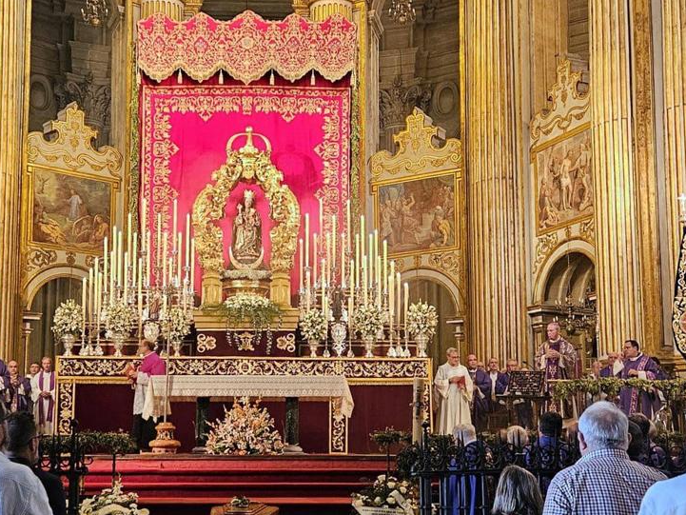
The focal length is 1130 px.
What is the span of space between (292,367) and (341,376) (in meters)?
0.83

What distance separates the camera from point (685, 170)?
1460 cm

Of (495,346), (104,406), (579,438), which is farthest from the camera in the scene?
(495,346)

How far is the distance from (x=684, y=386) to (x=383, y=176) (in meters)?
12.2

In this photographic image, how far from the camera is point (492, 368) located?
1755 centimetres

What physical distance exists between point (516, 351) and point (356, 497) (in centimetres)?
1012

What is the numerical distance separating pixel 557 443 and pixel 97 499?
5309mm

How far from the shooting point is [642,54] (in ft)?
52.2

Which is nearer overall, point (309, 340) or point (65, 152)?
point (309, 340)

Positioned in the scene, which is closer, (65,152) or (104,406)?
(104,406)

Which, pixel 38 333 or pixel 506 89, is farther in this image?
pixel 38 333

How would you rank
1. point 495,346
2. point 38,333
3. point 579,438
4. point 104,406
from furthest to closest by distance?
point 38,333 → point 495,346 → point 104,406 → point 579,438

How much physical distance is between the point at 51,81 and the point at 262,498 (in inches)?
768

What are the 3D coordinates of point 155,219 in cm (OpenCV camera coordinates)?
(-356, -72, 2129)

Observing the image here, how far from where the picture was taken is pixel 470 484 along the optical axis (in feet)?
26.0

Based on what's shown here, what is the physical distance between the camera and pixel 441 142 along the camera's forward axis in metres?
23.5

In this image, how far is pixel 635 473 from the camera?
421 cm

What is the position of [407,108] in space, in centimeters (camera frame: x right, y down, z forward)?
(165, -382, 2919)

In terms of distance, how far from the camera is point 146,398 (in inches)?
583

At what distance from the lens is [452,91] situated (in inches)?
1147

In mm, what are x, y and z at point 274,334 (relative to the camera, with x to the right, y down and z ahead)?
(-1053, 1185, 17284)

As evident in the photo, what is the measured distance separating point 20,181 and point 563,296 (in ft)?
34.5

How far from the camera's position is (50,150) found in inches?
894
